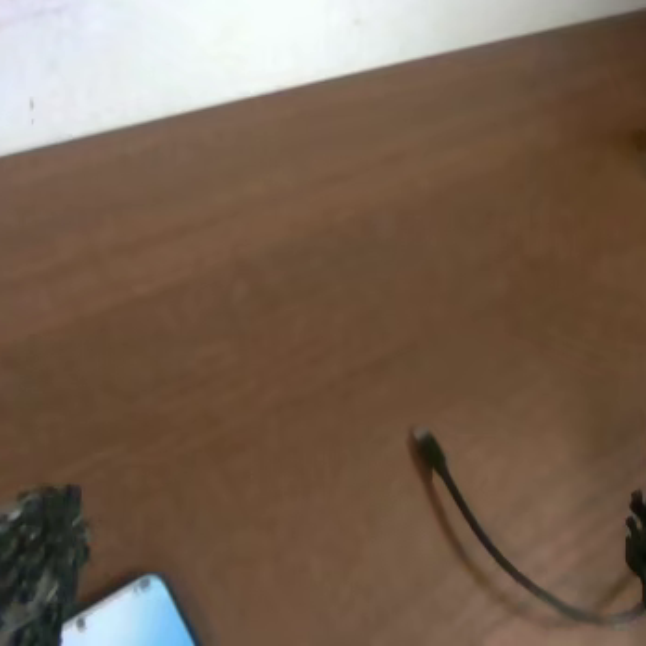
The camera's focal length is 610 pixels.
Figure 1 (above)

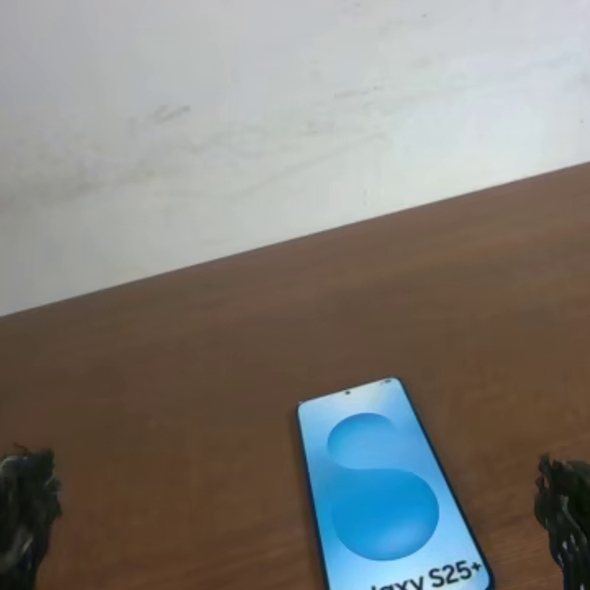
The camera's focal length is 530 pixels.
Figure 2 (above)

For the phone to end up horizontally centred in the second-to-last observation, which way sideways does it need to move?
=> right
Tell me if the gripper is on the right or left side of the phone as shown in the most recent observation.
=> left
